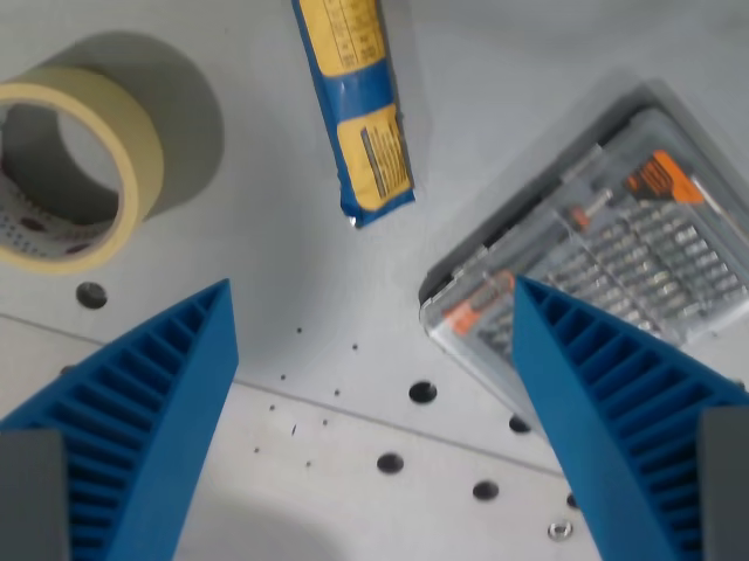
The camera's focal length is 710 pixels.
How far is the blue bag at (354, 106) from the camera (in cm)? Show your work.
Physical size: about 3.8 cm
Opposite edges: (322, 114), (396, 96)
Size in the image = sqrt((396 - 322)^2 + (114 - 96)^2) = 76 px
Distance from the camera = focal length * physical size / size in the image = 710 * 3.8 / 76 = 35.5 cm
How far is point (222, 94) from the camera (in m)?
0.373
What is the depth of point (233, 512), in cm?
49.5
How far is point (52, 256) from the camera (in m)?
0.361
